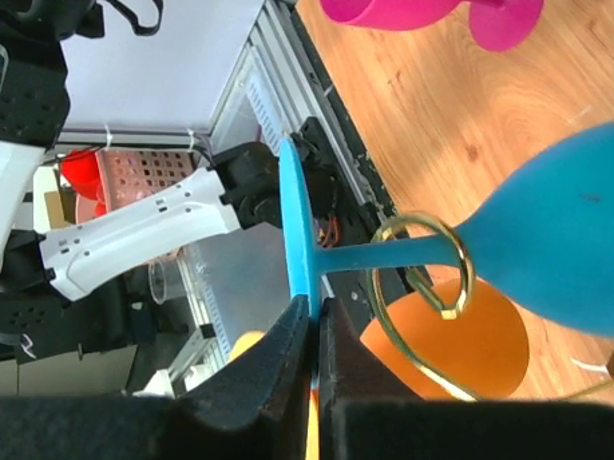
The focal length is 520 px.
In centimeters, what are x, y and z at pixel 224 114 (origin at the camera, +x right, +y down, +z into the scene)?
(-14.0, -19.7, 90.4)

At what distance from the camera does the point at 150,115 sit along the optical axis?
0.885 metres

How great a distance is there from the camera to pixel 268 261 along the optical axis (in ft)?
2.672

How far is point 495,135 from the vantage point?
0.453 meters

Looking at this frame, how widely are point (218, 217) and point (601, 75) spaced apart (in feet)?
1.222

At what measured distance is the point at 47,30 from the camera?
346 mm

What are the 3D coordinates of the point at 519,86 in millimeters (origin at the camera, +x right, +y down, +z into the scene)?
(180, -122, 431)

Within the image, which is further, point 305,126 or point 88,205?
point 88,205

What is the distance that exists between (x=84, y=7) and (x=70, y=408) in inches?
14.24

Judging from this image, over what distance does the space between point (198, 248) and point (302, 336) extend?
0.951 m

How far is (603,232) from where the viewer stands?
0.474 ft

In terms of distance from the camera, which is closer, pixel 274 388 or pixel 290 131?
pixel 274 388

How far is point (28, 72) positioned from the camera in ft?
1.151

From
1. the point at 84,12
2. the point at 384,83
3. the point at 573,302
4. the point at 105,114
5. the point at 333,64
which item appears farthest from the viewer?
the point at 105,114

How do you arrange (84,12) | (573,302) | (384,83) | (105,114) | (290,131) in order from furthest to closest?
(105,114) → (290,131) → (384,83) → (84,12) → (573,302)

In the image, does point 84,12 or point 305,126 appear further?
point 305,126

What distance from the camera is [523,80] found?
0.427 metres

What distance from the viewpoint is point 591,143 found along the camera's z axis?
0.525 feet

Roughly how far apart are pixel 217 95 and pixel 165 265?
15.21 inches

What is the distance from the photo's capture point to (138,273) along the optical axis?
3667 millimetres

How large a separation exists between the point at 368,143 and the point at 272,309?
1.110ft

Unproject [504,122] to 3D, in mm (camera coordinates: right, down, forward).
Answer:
(172, -94, 444)

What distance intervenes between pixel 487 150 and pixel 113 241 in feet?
1.214
